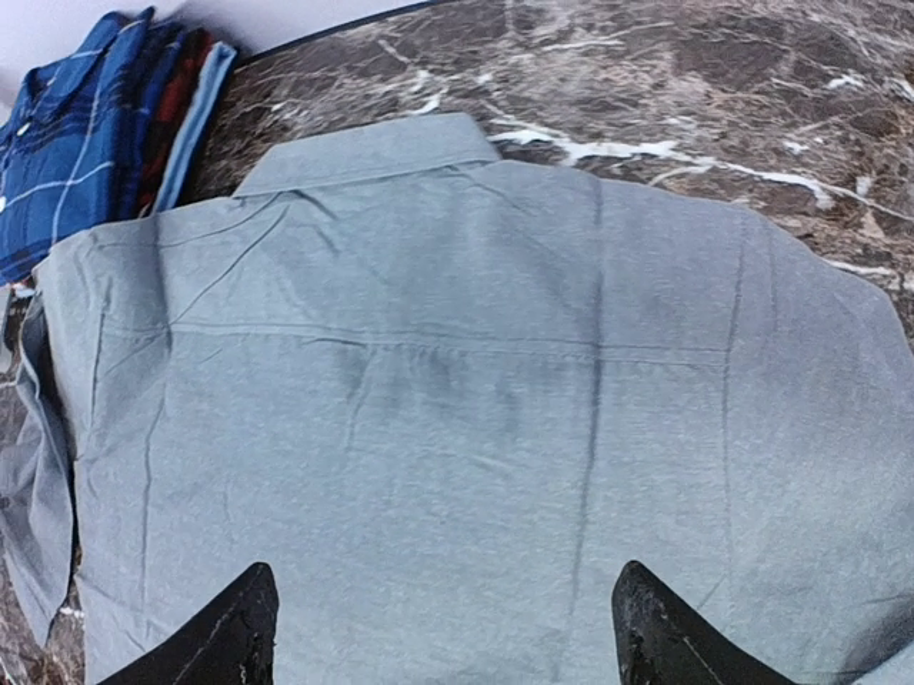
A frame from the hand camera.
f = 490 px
Q: how far till the fingertips are even with the dark blue plaid shirt at (x=72, y=134)
In cm, please.
A: 24.7
Q: how far till the fingertips are even with the grey cloth at (x=423, y=374)
In cm, please.
A: 13.8
Q: Sideways and up-down adjustment to point the claw at the dark blue plaid shirt at (x=72, y=134), in cm? Use signs: + is right and down.
A: -27.9, -11.2
Q: Lateral offset direction of the grey cloth at (x=423, y=374) relative to the TCP: left or right?
A: left
